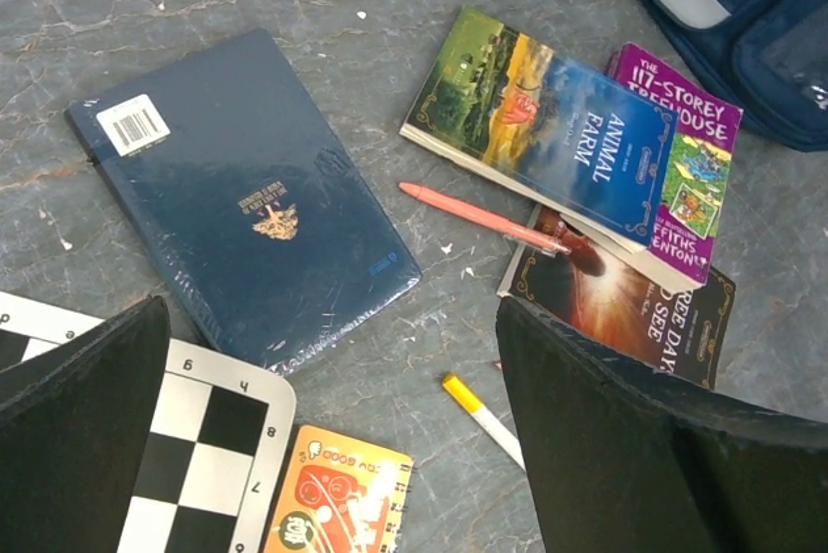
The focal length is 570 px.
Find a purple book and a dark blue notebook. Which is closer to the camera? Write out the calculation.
Purple book: at (680, 254), depth ≈ 46.1 cm
Dark blue notebook: at (274, 244), depth ≈ 37.5 cm
Comparison: 37.5 < 46.1
Closer to the camera: dark blue notebook
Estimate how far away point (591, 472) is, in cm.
9.3
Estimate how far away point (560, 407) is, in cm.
10.5
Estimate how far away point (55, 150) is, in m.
0.364
